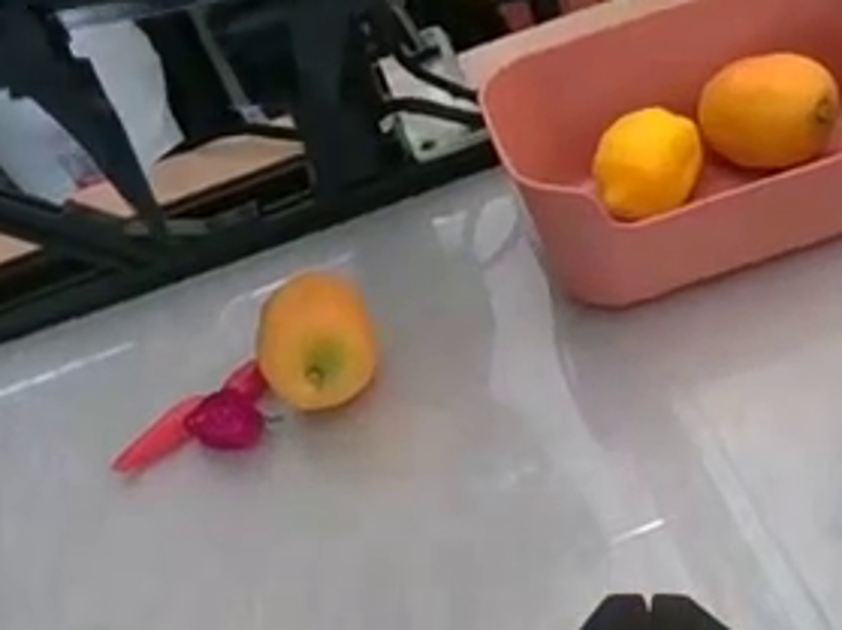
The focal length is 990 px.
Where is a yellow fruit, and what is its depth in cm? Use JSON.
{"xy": [771, 97], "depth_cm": 48.4}
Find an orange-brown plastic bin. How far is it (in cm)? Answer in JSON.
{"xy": [810, 7], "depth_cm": 51.2}
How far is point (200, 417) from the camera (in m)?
0.47
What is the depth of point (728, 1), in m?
0.51
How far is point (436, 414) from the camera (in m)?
0.45
